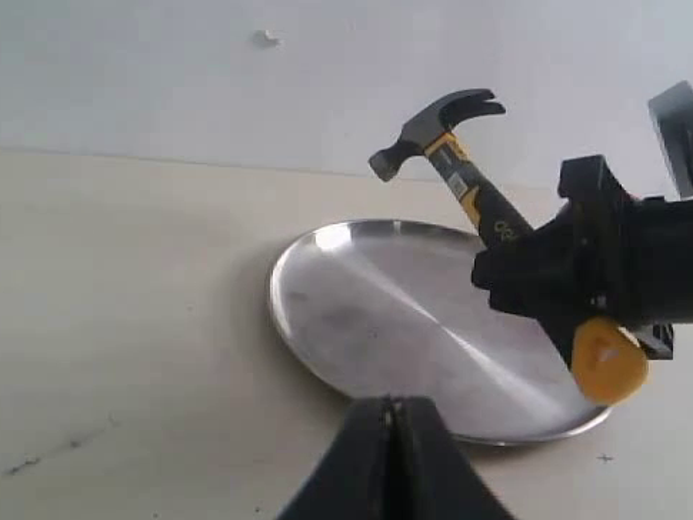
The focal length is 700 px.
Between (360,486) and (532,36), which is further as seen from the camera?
(532,36)

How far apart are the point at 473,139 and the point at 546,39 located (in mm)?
117

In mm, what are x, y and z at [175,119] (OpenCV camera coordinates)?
(-152, -125, 638)

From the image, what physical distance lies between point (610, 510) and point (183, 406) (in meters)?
0.24

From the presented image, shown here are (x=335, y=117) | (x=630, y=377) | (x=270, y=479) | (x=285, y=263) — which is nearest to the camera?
(x=630, y=377)

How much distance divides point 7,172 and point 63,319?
207 millimetres

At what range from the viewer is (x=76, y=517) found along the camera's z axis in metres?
0.33

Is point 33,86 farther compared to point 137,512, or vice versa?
point 33,86

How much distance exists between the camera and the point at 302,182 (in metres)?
0.68

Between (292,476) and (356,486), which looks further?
(292,476)

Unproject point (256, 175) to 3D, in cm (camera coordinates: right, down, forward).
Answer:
(-8.5, -8.1, 67.5)

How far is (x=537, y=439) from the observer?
0.40 metres

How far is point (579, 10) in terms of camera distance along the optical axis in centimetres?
64.6

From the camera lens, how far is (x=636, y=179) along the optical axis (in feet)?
2.58

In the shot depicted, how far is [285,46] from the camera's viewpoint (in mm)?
616

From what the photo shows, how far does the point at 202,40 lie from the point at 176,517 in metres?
0.41

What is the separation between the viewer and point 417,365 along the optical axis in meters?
0.46

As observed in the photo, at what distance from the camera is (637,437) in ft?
1.44

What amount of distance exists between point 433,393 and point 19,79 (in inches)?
16.63

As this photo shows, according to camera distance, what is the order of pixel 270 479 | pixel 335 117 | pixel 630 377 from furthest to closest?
1. pixel 335 117
2. pixel 270 479
3. pixel 630 377

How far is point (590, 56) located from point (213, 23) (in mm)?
358

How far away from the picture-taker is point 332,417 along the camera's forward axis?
0.41 metres

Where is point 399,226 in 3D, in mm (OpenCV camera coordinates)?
(45, -29, 598)
